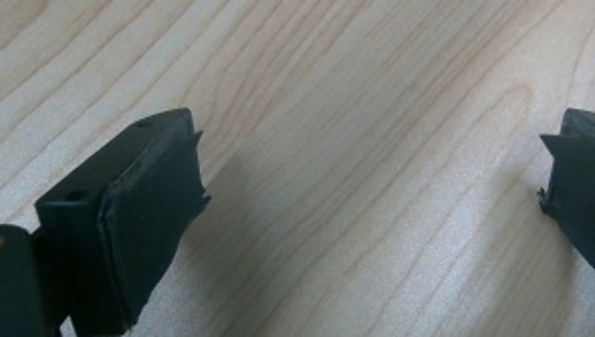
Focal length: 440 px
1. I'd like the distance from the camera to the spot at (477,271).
9.7 centimetres.
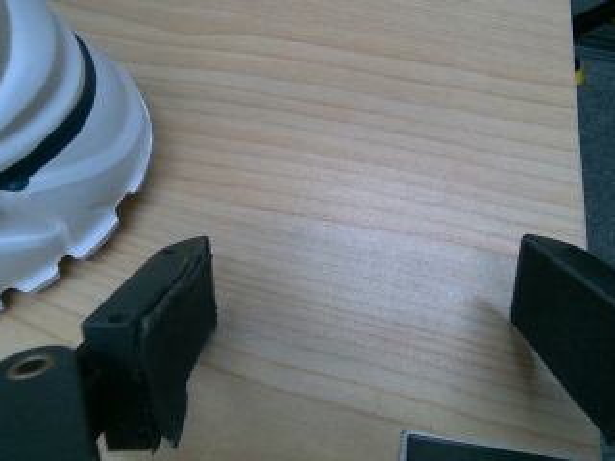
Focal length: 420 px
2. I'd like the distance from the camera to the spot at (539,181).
12.3 centimetres.
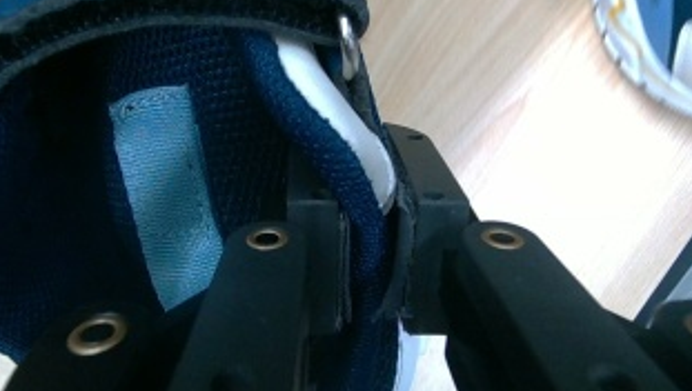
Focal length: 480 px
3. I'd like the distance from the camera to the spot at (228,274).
7.1 centimetres.
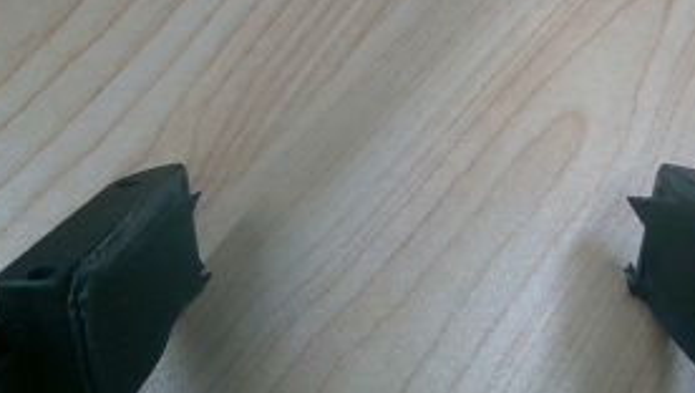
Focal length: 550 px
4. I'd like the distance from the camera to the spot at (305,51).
12.7 centimetres.
